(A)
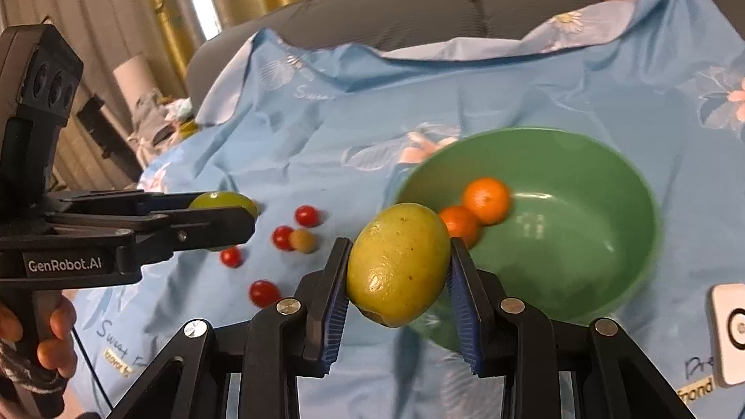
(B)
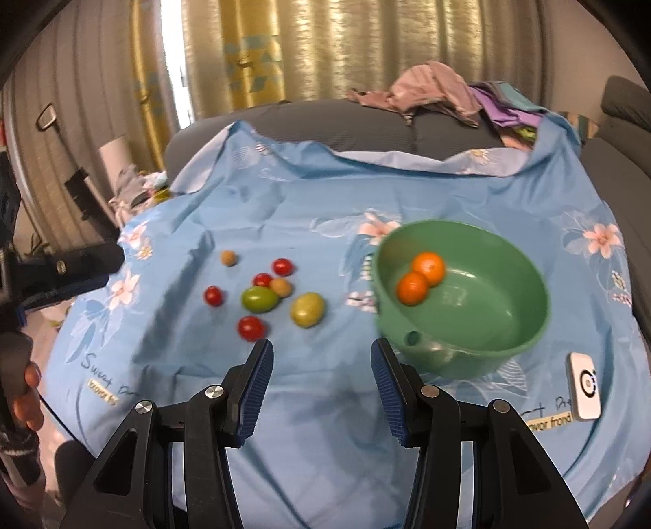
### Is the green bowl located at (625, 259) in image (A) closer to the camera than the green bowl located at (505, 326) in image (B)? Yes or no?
yes

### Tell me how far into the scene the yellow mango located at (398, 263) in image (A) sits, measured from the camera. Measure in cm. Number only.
9.3

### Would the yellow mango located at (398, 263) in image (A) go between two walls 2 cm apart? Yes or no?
no

